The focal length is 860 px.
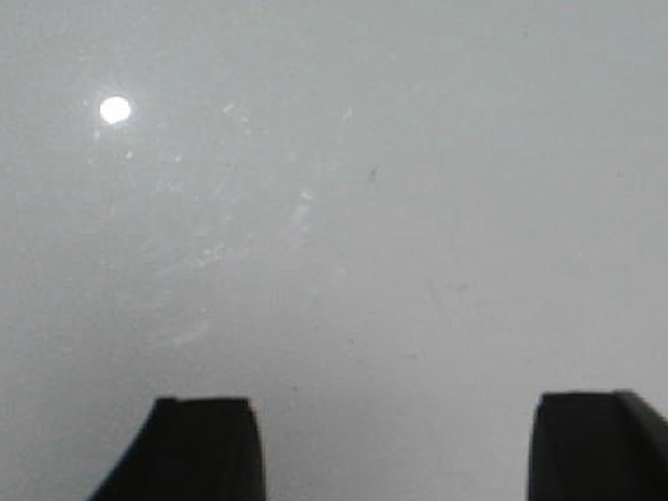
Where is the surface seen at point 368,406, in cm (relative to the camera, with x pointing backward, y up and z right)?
(-33.1, -5.9, 1.3)

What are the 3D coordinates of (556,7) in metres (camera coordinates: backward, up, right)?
(-0.408, 0.116, 0.106)

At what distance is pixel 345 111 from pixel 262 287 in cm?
8.9

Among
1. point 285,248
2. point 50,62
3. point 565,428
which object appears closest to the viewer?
point 565,428

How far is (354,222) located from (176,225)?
72 millimetres

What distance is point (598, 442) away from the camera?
10.0 cm

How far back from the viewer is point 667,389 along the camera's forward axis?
1.109 feet

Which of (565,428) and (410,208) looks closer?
(565,428)

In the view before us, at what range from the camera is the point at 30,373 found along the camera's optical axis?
0.33m

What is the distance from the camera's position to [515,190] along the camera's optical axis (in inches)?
14.52

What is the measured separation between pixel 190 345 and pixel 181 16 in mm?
155

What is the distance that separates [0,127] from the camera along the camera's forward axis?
37.0 centimetres

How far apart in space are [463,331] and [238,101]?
0.14m

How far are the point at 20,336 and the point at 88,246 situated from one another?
0.04 metres

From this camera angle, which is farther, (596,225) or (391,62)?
(391,62)

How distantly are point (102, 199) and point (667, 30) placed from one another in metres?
0.27

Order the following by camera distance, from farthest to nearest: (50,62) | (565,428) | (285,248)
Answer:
(50,62), (285,248), (565,428)

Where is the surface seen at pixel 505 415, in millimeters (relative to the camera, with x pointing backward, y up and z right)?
(-332, -63, 66)

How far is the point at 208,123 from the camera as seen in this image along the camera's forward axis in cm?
37.5

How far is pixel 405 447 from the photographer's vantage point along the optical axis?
32.6cm

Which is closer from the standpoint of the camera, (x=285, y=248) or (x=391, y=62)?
(x=285, y=248)

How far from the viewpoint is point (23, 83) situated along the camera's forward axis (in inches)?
14.91

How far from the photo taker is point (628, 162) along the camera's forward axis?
0.38 metres
